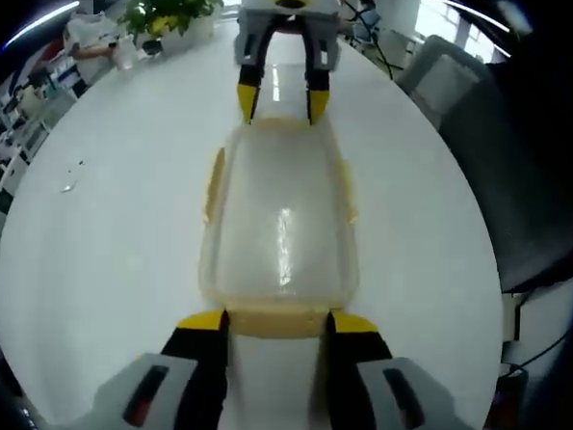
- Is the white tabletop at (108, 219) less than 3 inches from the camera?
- No.
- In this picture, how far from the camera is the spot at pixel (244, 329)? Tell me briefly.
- I'd say 4.4 inches.
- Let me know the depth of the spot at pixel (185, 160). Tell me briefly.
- 7.4 inches.
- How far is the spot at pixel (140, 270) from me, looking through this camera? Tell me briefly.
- Roughly 5.2 inches.
